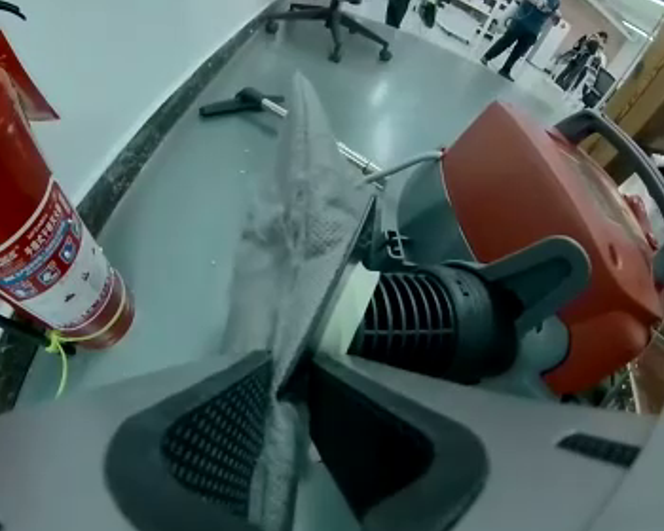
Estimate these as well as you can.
est. distance the black ribbed hose inlet @ 441,308 to the surface at 353,59 - 1.491 meters
3D distance between the surface at 405,298 and the surface at 386,97 - 1.218 meters
camera range to the black ribbed hose inlet @ 441,308 - 0.125 meters
viewer distance to the surface at 522,118 - 0.160 meters
the surface at 55,256 compared to the surface at 386,97, nearer - The surface at 55,256
the surface at 405,298 observed depth - 0.122 meters
the surface at 63,55 camera range - 0.206 meters
estimated depth of the surface at 353,59 - 1.199 meters
